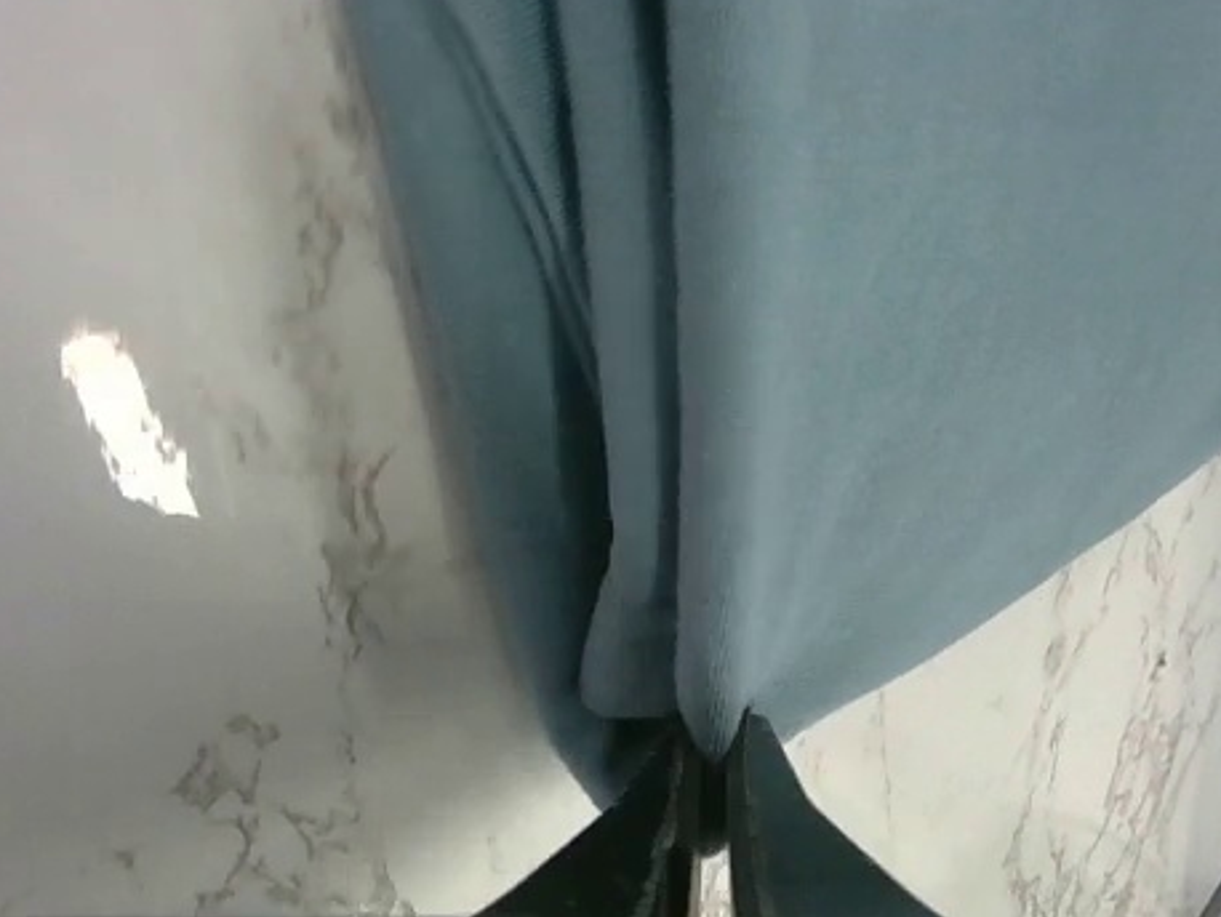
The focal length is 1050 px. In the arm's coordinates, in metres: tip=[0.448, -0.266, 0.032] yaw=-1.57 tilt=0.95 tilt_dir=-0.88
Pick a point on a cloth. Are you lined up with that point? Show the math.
Cloth: pixel (849, 281)
Spot straight below the gripper: (623, 700)
Offset right in the image: about 0.038 m
Offset up in the image: about 0.062 m
Image right, in the arm's axes = (cos(yaw), sin(yaw)) = (cos(-1.57), sin(-1.57)) = (0.001, -1.000)
Image up, in the arm's axes = (-sin(yaw), cos(yaw)) = (1.000, 0.001)
Move = offset right * image right + offset up * image up = 0.038 * (0.001, -1.000) + 0.062 * (1.000, 0.001) = (0.062, -0.038) m
New position = tip + move = (0.448, -0.266) + (0.062, -0.038) = (0.510, -0.304) m
Length of the move = sqrt(0.062^2 + (-0.038)^2) = 0.073 m
Lined up (within 0.02 m)? 0.073 >= 0.02, so no
